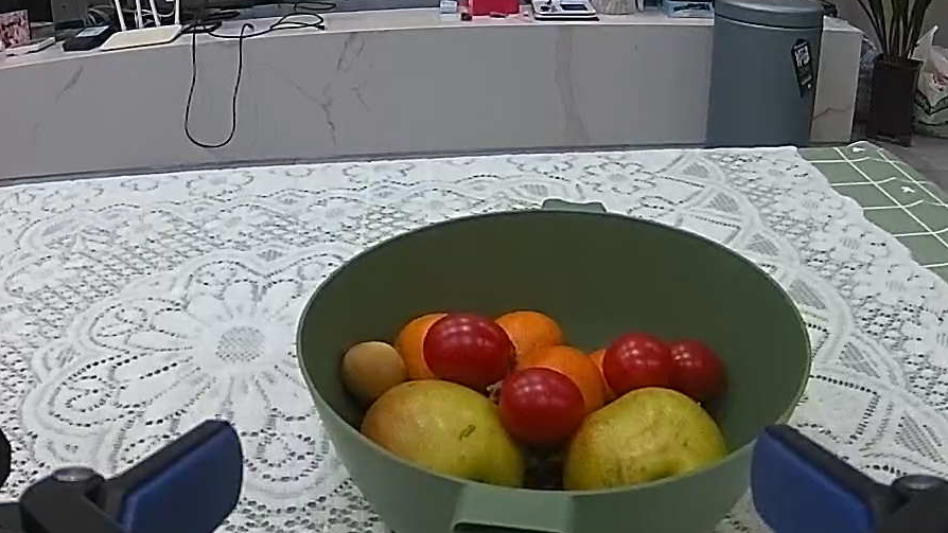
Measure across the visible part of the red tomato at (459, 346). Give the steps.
True size ≈ 3.6 cm
Edges: (424, 336), (511, 362)
Apparent size = √((511 − 424)² + (362 − 336)²) = 91 px
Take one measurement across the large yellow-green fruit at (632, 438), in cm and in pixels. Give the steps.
True size ≈ 5.4 cm
Edges: (567, 453), (712, 420)
Apparent size = √((712 − 567)² + (453 − 420)²) = 149 px
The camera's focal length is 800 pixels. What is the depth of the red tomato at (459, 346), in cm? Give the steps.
Depth = focal length × true size / apparent size = 800 × 3.6 / 91 = 31.6 cm
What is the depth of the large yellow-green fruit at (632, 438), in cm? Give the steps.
Depth = focal length × true size / apparent size = 800 × 5.4 / 149 = 29.0 cm
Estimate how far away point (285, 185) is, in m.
0.64
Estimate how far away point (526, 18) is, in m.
1.84
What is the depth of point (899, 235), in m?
0.54
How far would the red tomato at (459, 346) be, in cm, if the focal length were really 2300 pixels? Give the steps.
Depth = focal length × true size / apparent size = 2300 × 3.6 / 91 = 91.0 cm
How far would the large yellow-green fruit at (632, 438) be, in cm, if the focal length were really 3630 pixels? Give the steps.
Depth = focal length × true size / apparent size = 3630 × 5.4 / 149 = 131.6 cm
